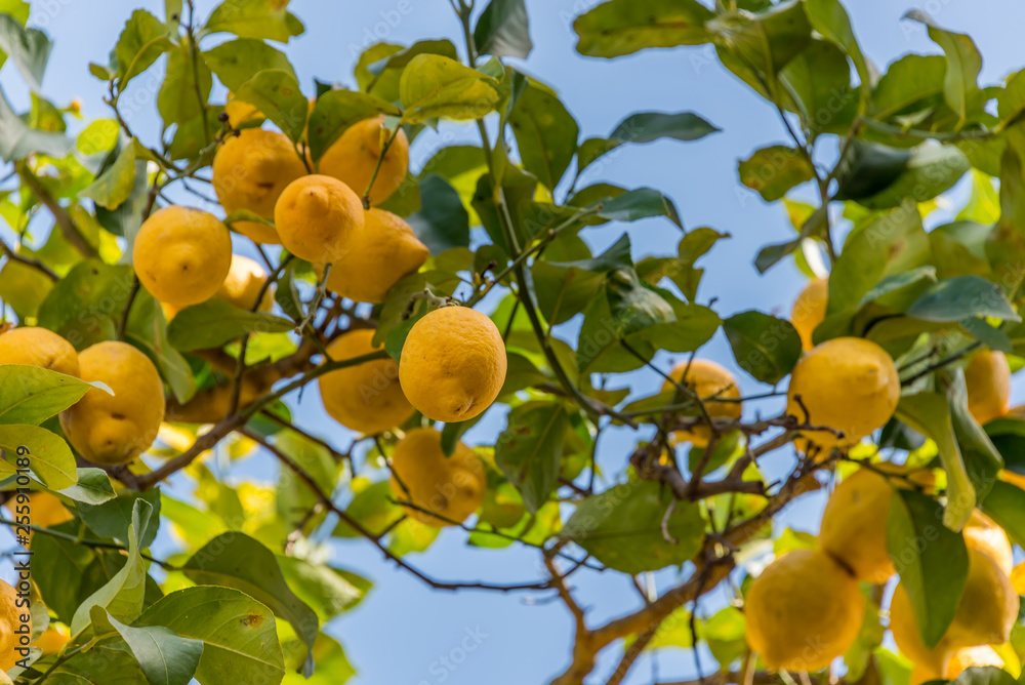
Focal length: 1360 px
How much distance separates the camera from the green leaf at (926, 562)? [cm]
88.6

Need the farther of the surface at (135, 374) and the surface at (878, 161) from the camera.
surface at (878, 161)

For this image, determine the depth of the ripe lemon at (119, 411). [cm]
77.3

